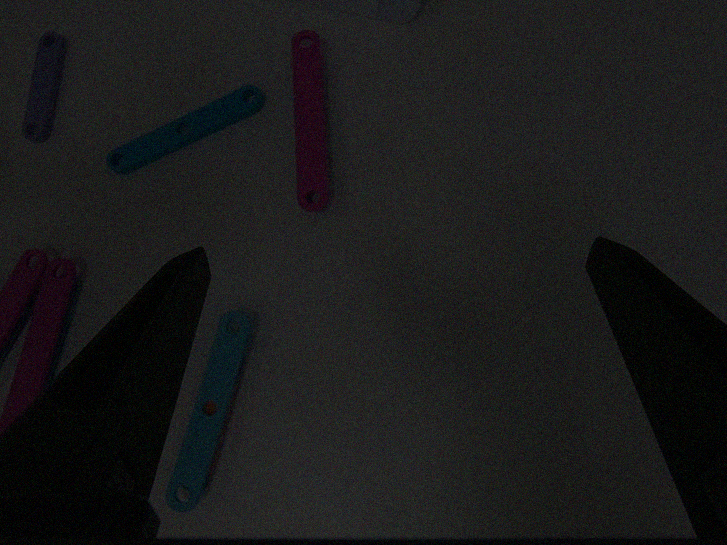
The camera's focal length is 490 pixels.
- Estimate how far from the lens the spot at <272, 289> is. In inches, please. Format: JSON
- {"estimate_in": 12.4}
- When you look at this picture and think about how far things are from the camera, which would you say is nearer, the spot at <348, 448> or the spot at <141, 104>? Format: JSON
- {"estimate": "spot at <348, 448>"}
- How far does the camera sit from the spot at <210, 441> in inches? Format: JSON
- {"estimate_in": 11.3}
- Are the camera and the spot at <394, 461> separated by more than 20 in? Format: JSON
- {"estimate": false}
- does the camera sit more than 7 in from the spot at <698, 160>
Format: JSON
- {"estimate": true}
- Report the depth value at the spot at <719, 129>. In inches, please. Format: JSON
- {"estimate_in": 12.1}
